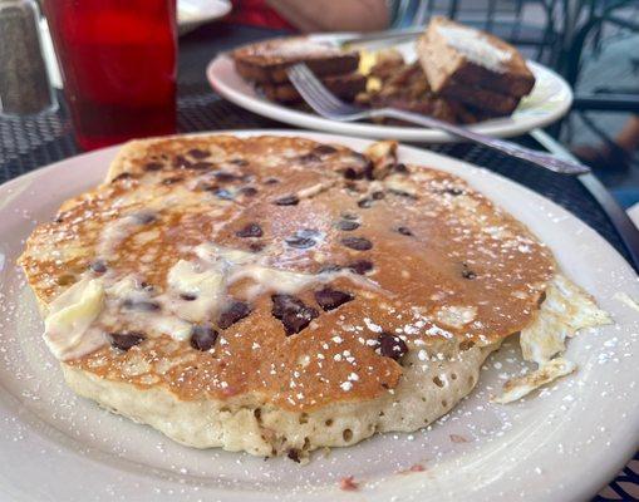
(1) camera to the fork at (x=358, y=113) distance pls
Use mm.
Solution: 558 mm
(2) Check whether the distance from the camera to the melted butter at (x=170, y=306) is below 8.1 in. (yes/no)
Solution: no
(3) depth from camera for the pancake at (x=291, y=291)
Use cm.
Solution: 37.3 cm
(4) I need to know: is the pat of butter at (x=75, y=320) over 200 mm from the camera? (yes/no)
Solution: yes
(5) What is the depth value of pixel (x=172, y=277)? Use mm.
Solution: 380 mm
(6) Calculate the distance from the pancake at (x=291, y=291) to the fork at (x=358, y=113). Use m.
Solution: 0.211 m
